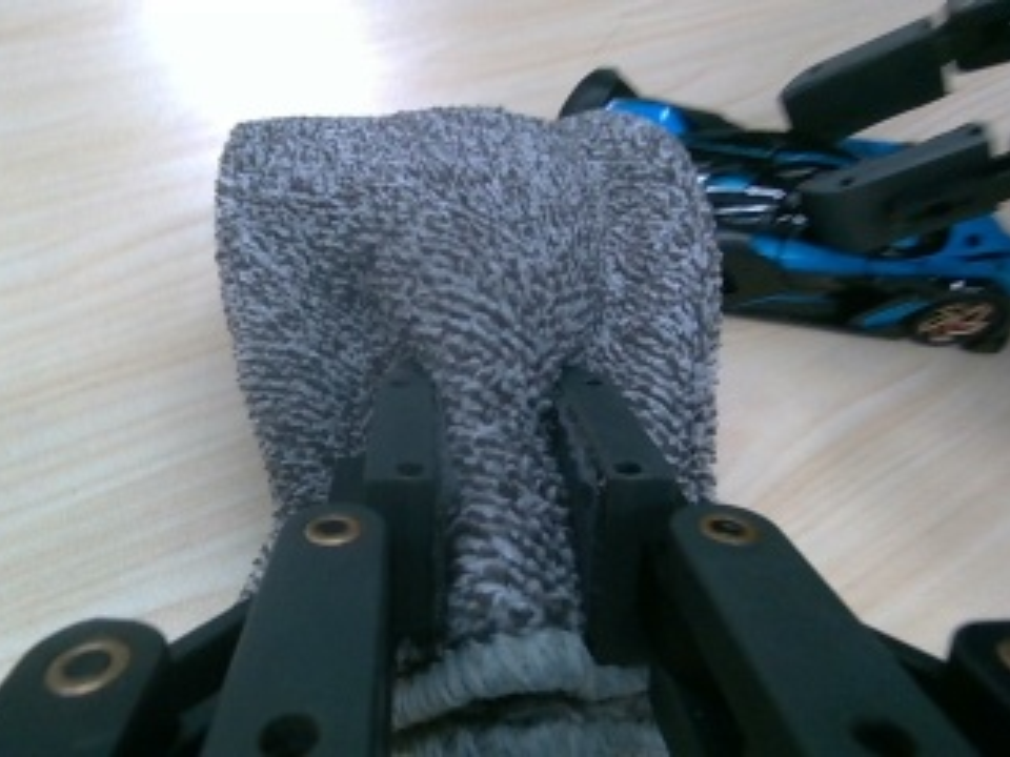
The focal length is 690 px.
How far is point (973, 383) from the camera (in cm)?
19.7
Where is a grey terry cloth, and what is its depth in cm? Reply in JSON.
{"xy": [471, 241], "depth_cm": 9.2}
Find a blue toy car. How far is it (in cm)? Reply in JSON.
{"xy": [932, 291], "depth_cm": 18.9}
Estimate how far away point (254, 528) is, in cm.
15.3
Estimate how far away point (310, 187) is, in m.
0.101
